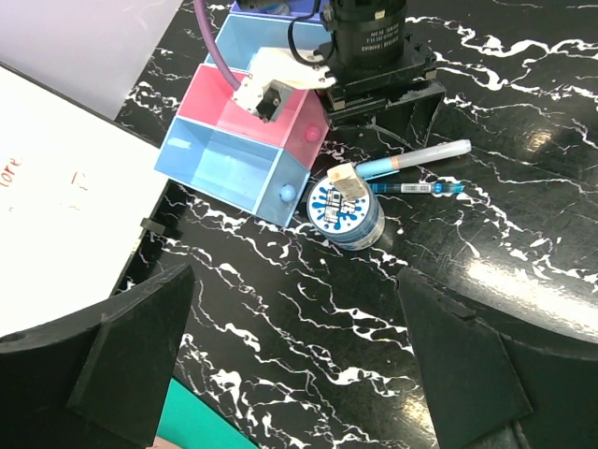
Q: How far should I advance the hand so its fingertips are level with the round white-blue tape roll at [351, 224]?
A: approximately 13.6 cm
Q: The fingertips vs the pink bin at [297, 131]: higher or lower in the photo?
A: lower
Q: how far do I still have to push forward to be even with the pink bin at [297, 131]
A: approximately 24.6 cm
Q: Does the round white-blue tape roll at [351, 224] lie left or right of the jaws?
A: right
